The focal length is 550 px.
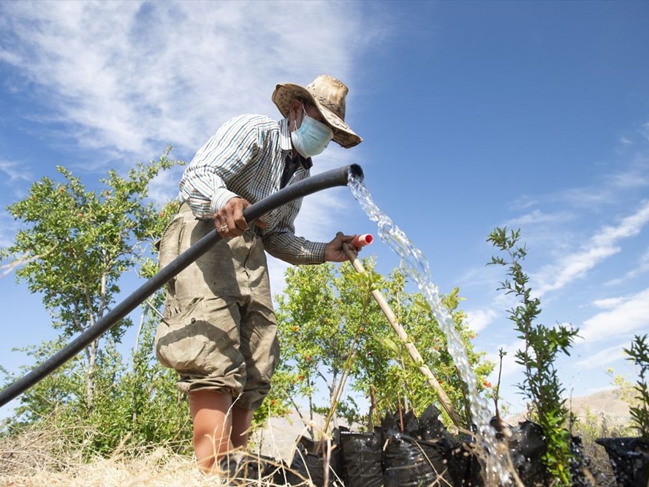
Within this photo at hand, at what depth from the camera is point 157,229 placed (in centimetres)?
719

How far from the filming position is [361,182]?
2.43 m

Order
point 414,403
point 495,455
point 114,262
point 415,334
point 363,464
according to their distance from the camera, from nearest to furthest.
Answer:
point 495,455 → point 363,464 → point 414,403 → point 415,334 → point 114,262

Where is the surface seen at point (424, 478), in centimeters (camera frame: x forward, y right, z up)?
(222, 40, -95)

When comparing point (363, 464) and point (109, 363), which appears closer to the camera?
point (363, 464)

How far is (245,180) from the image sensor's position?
121 inches

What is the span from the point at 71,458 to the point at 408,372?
2.52 meters

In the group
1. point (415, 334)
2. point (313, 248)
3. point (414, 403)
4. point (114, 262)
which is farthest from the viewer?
point (114, 262)

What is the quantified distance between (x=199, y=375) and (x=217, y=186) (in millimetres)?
952

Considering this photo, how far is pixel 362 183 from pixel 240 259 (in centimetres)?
95

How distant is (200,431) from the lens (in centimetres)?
275

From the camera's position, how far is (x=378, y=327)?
750 centimetres

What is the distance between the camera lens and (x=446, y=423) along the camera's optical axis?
19.5 feet

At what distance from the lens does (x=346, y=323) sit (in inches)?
306

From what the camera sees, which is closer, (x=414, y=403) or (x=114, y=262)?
(x=414, y=403)

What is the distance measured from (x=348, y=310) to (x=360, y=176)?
538cm

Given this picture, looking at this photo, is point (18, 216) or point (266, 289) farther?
point (18, 216)

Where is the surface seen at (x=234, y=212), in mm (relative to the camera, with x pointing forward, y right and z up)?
(2583, -420, 145)

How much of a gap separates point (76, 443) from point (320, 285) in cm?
415

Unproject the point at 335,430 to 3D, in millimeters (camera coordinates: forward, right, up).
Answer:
(2613, 51, -885)

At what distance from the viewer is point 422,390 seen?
416cm

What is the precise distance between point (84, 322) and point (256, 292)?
5360 millimetres

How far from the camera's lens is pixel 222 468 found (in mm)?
2441
